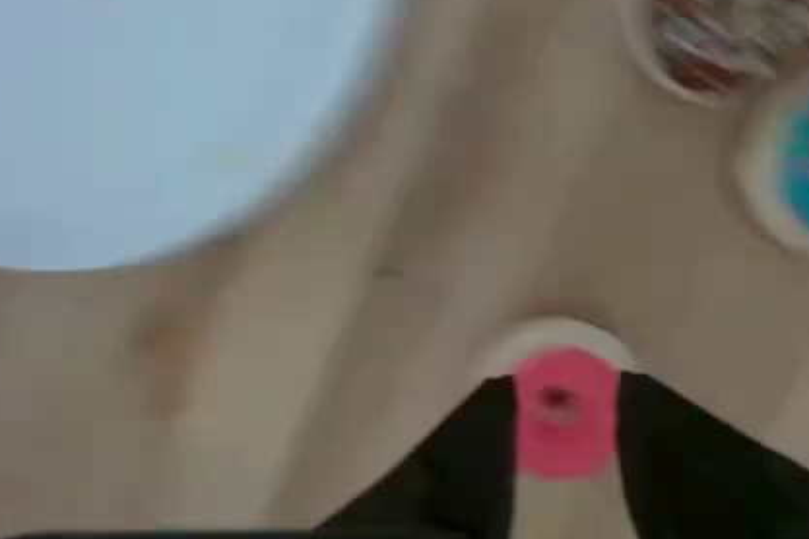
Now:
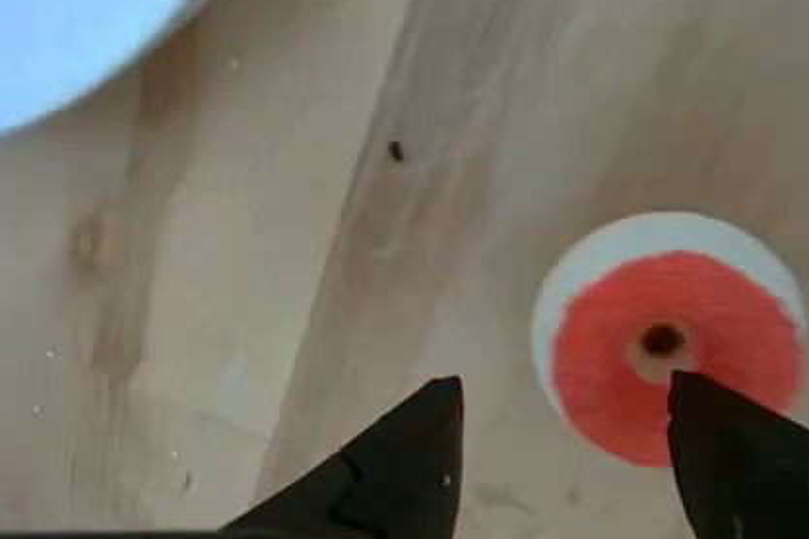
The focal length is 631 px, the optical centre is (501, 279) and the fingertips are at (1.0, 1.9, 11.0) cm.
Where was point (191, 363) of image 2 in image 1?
[224, 415]
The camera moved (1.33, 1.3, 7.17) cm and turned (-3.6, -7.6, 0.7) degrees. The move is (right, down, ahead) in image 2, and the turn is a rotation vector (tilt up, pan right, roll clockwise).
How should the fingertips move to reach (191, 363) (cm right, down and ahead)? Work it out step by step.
Match in image 1: (224, 415)
Lens distortion: small
Without the rotation = (224, 415) rotated by (3.6, 7.6, -0.7) degrees = (323, 371)
Shift in x = 323 − 191 = 132 px
Pixels from centre = 323 − 501 = -178 px
Depth = (focal length × move right − pixels from centre × move ahead) / shift = (631 × 1.33 − (-178) × 7.17) / 132 = (839.23 − (-1276.26)) / 132 = 2115.49 / 132 = 16.0 cm
Right of the camera = (x − centre x) × depth / focal length = (191 − 501) × 16.0 / 631 = -7.9 cm
Down from the camera = (y − centre y) × depth / focal length = (363 − 279) × 16.0 / 631 = 2.1 cm
From the fingertips = (right, down, depth) − fingertips = (-7.9, 2.1, 16.0) − (1.0, 1.9, 11.0) = (-8.9, 0.2, 5.0) cm
Would the fingertips close on that exact spot? no
